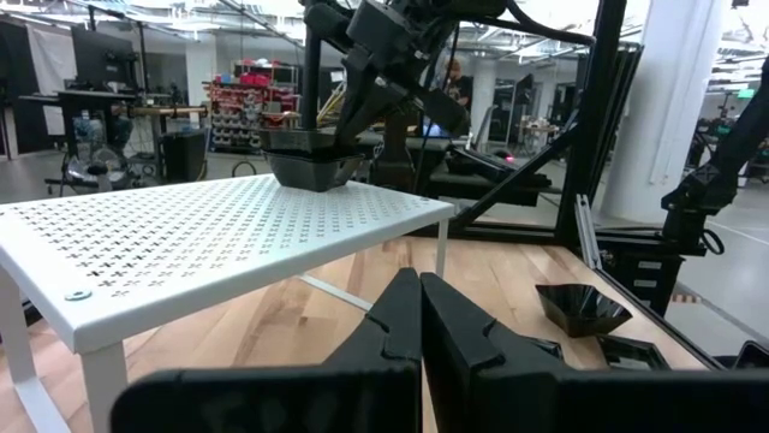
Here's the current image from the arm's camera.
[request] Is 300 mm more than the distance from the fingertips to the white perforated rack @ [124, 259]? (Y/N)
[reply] Y
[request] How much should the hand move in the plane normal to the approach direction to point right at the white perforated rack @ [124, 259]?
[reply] 160 mm left, 40 mm down
